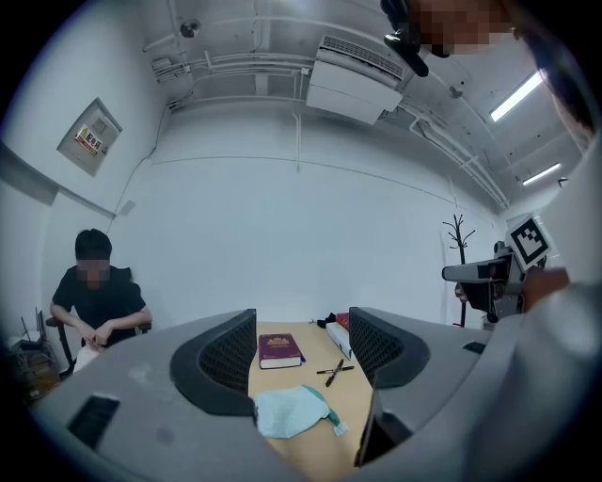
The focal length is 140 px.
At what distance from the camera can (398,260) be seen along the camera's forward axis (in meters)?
1.168

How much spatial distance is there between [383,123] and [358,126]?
59.6 cm

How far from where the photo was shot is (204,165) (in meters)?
1.050

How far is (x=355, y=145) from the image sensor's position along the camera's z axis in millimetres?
1403

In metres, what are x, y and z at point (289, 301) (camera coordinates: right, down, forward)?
(-0.102, 0.436, 0.957)

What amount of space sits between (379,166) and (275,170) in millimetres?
1157

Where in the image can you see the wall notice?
[91,139]

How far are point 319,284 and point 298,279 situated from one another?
0.159 meters

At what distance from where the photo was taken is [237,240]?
3.228 ft

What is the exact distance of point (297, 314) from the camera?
94.4 cm

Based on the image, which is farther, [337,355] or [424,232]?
[424,232]

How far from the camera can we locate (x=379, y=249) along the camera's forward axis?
1159 mm

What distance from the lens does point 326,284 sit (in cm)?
102.3

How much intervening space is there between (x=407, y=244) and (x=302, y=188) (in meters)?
1.144

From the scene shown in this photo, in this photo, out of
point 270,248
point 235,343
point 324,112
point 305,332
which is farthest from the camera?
point 324,112

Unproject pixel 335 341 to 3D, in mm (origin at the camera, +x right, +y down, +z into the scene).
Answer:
(157, 502, 612)

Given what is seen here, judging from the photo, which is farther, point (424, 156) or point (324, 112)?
point (424, 156)

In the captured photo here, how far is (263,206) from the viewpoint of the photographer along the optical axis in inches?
42.06
